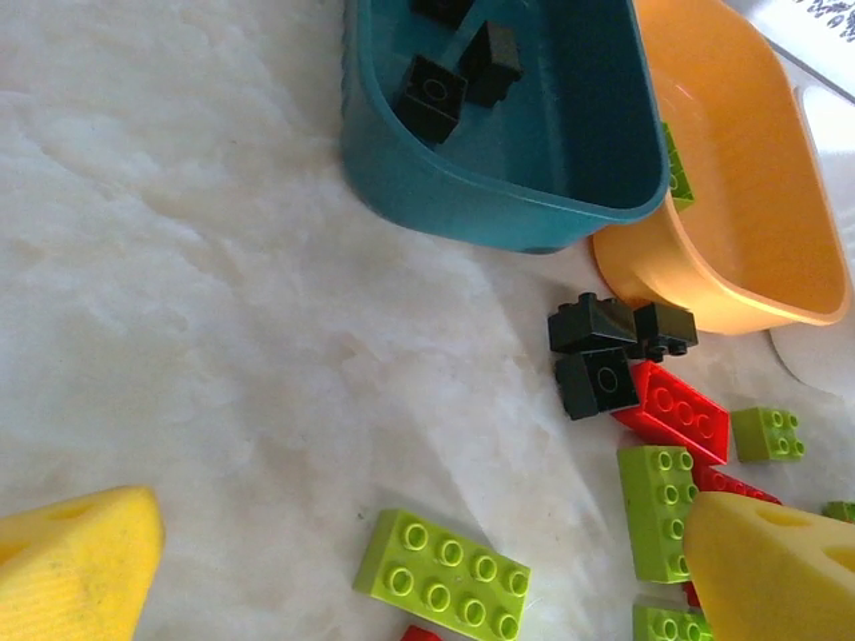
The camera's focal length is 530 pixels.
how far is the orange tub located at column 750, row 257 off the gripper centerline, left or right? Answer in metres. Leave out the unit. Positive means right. 0.235
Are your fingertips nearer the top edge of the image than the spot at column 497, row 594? yes
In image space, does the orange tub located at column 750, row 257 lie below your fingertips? no
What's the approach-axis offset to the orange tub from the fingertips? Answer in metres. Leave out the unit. 0.290
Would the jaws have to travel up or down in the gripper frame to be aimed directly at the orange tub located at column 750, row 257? down
